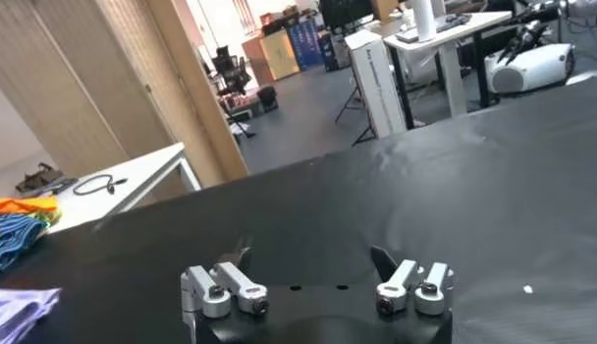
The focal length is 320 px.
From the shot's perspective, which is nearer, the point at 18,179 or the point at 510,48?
the point at 510,48

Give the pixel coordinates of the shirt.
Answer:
(10, 313)

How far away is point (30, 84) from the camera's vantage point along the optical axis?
6.871 feet

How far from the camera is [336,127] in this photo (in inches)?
132.07

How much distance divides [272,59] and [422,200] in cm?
702.9

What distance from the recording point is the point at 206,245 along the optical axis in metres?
0.498

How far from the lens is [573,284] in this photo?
0.240 meters

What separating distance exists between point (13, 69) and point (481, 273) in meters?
2.764

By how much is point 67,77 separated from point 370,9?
1.971 meters

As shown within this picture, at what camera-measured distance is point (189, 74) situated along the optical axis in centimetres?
228.1

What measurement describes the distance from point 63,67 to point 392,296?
2.559m

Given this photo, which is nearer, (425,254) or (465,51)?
(425,254)

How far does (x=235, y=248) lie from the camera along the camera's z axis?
46.2 cm

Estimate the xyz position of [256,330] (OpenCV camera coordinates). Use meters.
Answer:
(-0.018, 0.068, 0.136)

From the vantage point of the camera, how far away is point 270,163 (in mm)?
3153

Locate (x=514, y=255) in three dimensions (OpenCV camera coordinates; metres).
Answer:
(0.190, 0.073, 0.282)

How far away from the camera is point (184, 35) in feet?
6.980

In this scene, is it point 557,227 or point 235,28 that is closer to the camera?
point 557,227
